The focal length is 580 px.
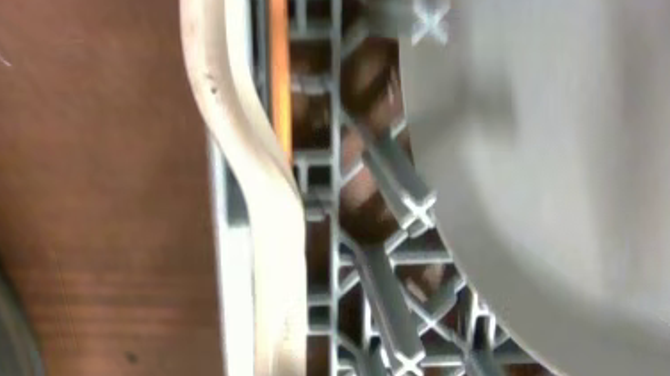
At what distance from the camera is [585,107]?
23.7cm

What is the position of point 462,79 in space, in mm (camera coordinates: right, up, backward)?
(49, 42, -235)

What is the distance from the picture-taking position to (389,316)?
22.6 cm

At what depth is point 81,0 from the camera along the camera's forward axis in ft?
0.76

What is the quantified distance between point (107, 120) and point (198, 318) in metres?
0.11

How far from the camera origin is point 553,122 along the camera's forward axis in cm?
23.9

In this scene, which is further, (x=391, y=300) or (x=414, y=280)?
(x=414, y=280)

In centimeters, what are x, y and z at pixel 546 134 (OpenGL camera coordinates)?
(8.3, 2.1, -23.9)

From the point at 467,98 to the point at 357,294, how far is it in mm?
101

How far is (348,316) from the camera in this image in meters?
0.27

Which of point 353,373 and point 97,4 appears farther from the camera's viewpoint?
point 353,373

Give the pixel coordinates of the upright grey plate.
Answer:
[640, 163]

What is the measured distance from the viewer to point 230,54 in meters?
0.09

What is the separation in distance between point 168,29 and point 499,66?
0.14m

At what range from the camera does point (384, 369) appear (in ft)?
0.89

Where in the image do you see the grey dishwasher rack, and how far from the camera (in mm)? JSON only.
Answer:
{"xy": [376, 259], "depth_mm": 258}

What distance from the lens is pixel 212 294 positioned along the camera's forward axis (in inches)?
10.96

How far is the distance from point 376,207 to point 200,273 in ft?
0.30

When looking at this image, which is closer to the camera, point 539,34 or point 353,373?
point 539,34

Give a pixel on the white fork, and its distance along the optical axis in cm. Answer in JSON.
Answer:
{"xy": [255, 163], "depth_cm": 9.6}
